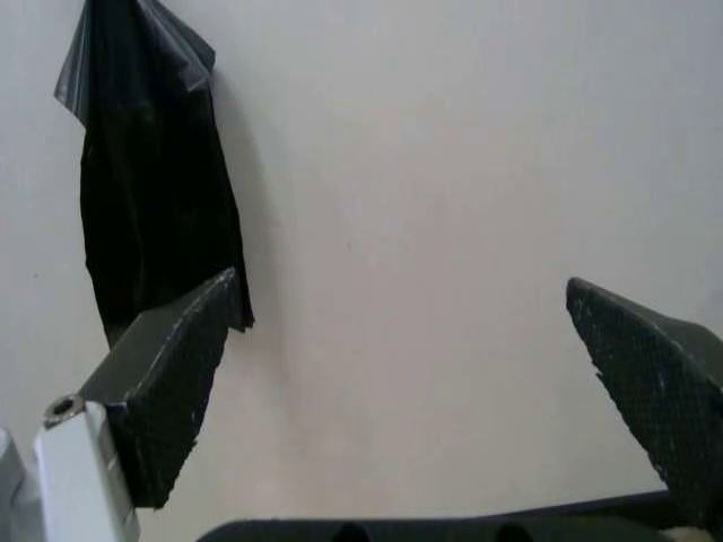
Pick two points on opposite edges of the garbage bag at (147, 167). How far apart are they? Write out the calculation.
Actual size ≈ 17.0 cm
Opposite edges: (81, 177), (223, 156)
Size in pixels = √((223 − 81)² + (177 − 156)²) = 144 px
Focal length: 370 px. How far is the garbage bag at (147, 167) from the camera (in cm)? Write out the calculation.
Distance from the camera = focal length × actual size / size in pixels = 370 × 17.0 / 144 = 43.7 cm
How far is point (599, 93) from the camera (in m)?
0.442
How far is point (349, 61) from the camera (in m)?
0.458
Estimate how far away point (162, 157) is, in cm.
44.7
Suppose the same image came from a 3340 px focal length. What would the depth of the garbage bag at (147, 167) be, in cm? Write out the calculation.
Distance from the camera = focal length × actual size / size in pixels = 3340 × 17.0 / 144 = 394.3 cm
